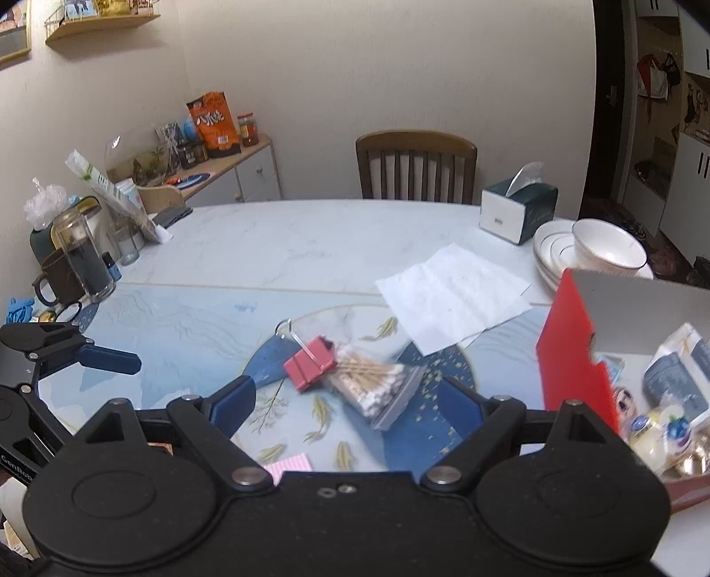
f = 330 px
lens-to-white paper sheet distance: 16 inches
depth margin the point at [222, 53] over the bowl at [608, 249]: 25 inches
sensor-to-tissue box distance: 18 inches
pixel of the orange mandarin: no orange mandarin in view
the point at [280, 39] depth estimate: 37 inches
